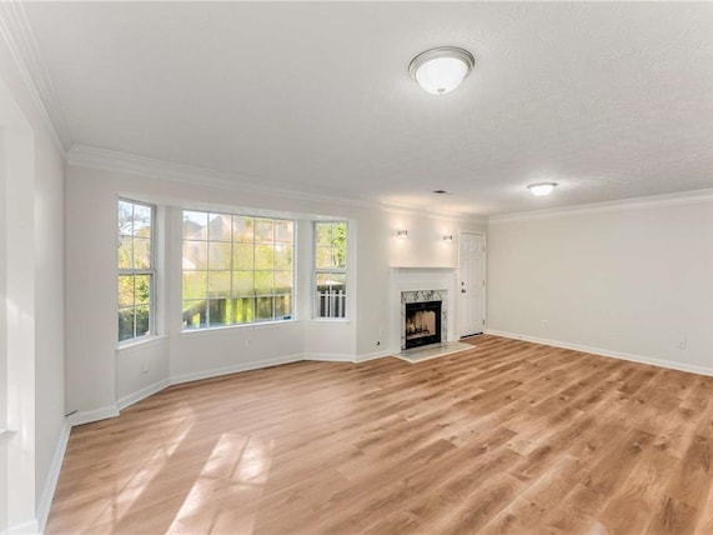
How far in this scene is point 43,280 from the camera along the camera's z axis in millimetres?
2224

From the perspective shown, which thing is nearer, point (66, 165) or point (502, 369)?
point (66, 165)

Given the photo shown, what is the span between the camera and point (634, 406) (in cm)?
337

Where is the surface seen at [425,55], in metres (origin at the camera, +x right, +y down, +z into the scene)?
(0.35, -1.08, 1.66)

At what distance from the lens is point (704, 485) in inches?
84.7

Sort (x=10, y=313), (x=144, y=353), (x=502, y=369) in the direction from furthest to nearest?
(x=502, y=369) → (x=144, y=353) → (x=10, y=313)

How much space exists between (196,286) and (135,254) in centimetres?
78

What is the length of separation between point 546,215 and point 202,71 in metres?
6.14

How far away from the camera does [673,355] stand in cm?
464

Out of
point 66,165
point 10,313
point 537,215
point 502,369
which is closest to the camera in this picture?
point 10,313

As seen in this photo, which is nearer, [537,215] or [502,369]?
[502,369]

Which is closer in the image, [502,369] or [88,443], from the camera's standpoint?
[88,443]

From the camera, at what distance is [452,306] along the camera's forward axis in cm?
637

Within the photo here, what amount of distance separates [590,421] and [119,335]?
4.82 metres

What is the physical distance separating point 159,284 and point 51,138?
192cm

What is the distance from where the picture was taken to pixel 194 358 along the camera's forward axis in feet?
14.0

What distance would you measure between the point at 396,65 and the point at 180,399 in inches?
150

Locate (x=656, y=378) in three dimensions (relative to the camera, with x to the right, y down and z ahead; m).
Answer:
(4.02, 1.48, 4.24)

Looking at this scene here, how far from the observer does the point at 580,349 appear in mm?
5602

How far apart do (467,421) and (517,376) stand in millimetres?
1644

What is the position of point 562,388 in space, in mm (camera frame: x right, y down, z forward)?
(2520, 1469, 3913)

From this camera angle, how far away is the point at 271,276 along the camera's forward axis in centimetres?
498

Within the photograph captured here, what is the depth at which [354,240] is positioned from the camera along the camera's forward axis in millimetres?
5119
